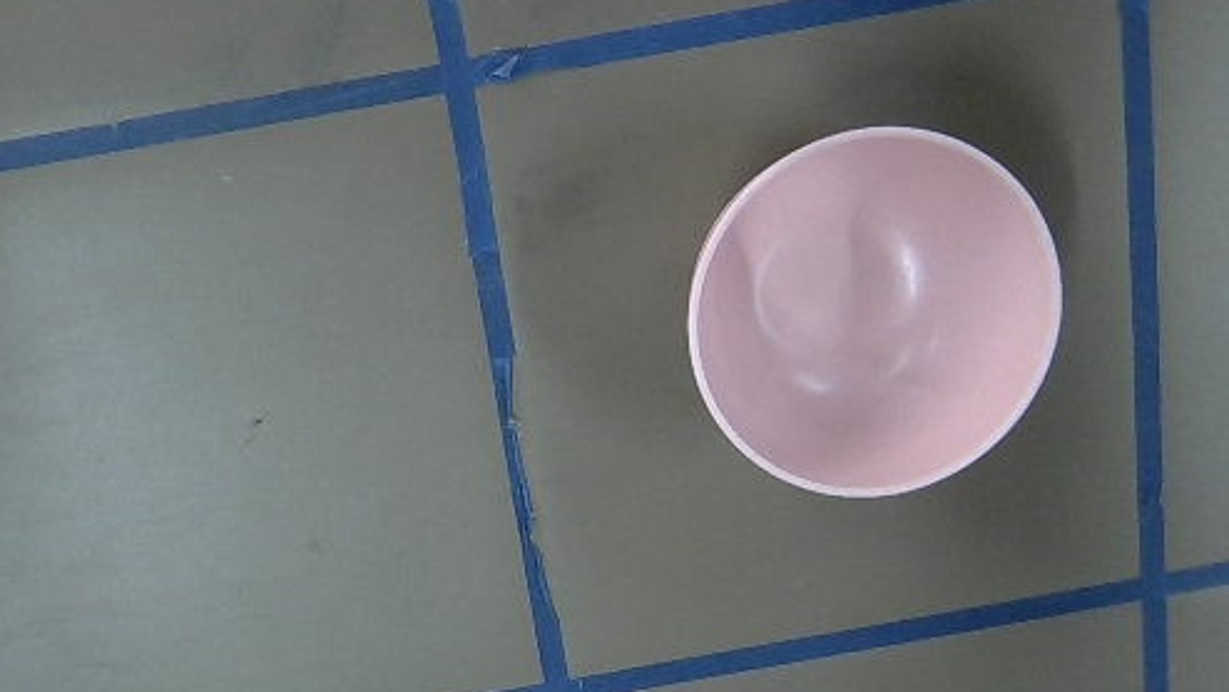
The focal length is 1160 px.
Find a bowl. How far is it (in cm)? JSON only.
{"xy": [874, 292], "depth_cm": 41.3}
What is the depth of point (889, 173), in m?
0.38
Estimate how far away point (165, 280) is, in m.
0.41
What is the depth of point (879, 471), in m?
0.38
